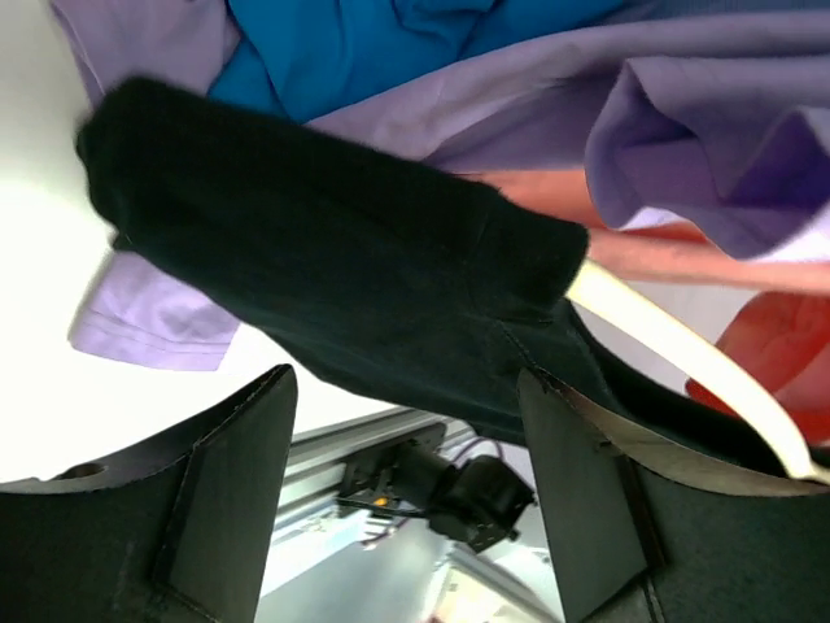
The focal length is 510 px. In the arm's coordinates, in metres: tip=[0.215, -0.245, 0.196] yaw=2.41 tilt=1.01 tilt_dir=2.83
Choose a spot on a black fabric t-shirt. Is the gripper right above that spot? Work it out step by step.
Black fabric t-shirt: pixel (405, 282)
Going straight down, the gripper lands at: (91, 244)
Gap right in the image ≈ 0.000 m
Gap up in the image ≈ 0.032 m (as if seen from straight overhead; perspective puts the point's pixel below the landing spot)
Image right, in the arm's axes = (cos(yaw), sin(yaw)) = (cos(2.41), sin(2.41)) = (-0.744, 0.668)
Image up, in the arm's axes = (-sin(yaw), cos(yaw)) = (-0.668, -0.744)
Move = gap right * image right + gap up * image up = 0.000 * (-0.744, 0.668) + 0.032 * (-0.668, -0.744) = (-0.021, -0.024) m
Goal = tip + move = (0.215, -0.245) + (-0.021, -0.024) = (0.194, -0.269) m
Distance to move = sqrt((-0.021)^2 + (-0.024)^2) = 0.032 m
Lined up (within 0.02 m)? 0.032 >= 0.02, so no
